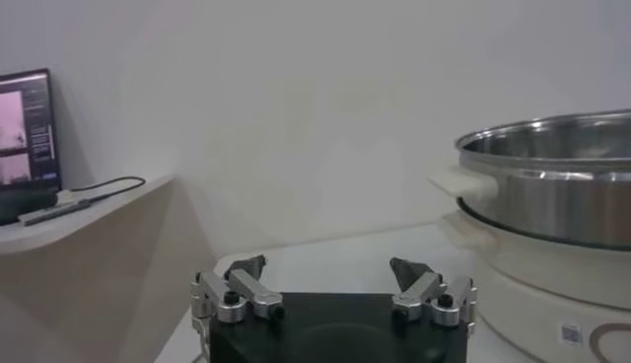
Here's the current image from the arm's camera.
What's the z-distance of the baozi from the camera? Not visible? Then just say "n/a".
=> n/a
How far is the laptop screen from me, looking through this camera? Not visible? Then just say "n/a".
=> ~66.8cm
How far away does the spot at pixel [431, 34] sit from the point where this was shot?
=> ~61.8cm
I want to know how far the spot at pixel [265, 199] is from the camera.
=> ~69.9cm
